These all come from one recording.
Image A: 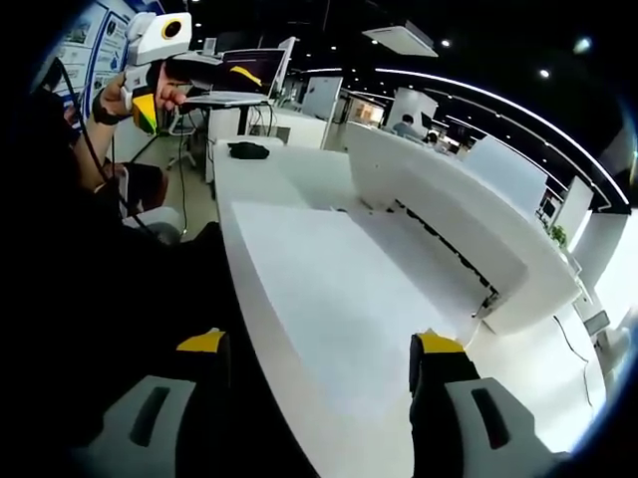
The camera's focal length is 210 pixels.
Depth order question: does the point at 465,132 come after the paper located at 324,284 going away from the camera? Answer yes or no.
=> yes
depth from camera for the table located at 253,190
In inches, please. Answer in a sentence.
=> The table located at 253,190 has a depth from the camera of 13.1 inches.
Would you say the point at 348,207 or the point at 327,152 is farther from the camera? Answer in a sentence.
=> Of the point at 348,207 and the point at 327,152, the one sitting further away is the point at 327,152.
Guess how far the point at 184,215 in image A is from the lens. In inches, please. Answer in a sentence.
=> The point at 184,215 in image A sits 53.7 inches from the camera.
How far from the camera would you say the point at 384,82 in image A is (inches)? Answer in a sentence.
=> Measured from the camera, the point at 384,82 in image A is 161.8 inches away.
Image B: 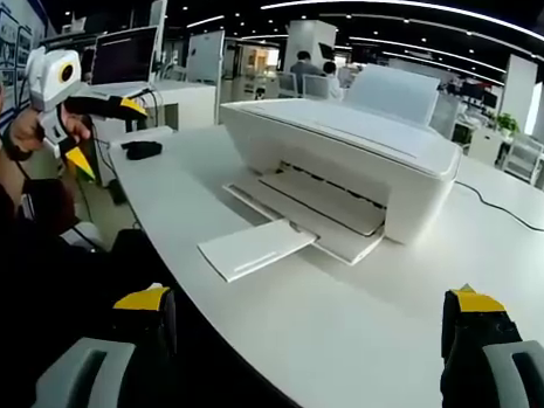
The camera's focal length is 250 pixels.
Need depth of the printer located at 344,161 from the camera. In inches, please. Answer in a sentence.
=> From where the picture was taken, the printer located at 344,161 is about 11.7 inches away.
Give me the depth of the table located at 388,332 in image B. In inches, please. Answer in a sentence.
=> The depth of the table located at 388,332 in image B is 8.5 inches.
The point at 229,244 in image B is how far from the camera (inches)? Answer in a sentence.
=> The distance from the camera to the point at 229,244 in image B is 10.3 inches.
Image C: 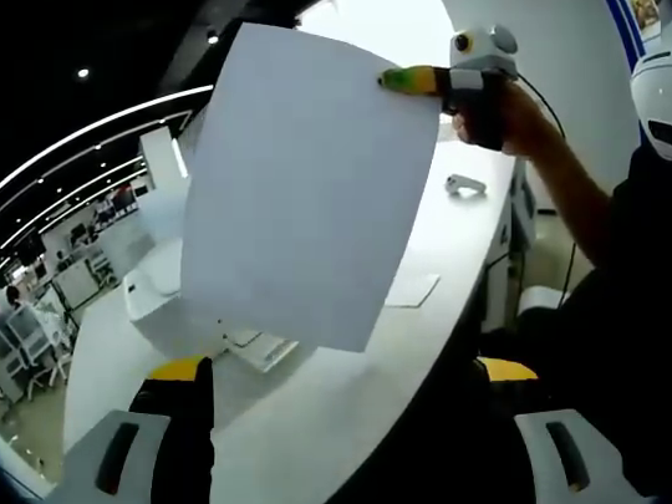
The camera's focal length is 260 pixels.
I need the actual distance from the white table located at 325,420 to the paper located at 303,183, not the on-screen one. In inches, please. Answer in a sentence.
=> The white table located at 325,420 and the paper located at 303,183 sit about 8.9 inches from each other.
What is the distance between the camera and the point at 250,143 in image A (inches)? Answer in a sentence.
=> By my estimate, the point at 250,143 in image A is 18.9 inches from the camera.
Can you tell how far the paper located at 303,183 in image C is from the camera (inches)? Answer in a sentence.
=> The z-distance from the camera to the paper located at 303,183 in image C is 8.2 inches.
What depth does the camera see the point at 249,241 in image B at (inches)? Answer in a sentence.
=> The distance from the camera to the point at 249,241 in image B is 10.9 inches.
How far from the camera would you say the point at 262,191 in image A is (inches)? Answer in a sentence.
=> By my estimate, the point at 262,191 in image A is 13.4 inches from the camera.
